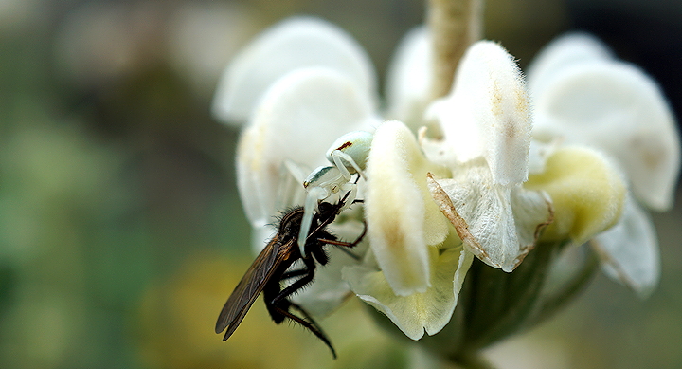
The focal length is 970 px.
From where the picture was taken, the flower cluster @ (453, 162) is about 61 mm away.
From the lens, the white crab spider @ (335, 176) is about 61 mm away.
distance from the dark fly @ (280, 271) to the flower cluster @ (453, 162) is roughly 14 mm
As far as I can tell, the dark fly @ (280, 271) is 66 mm from the camera.
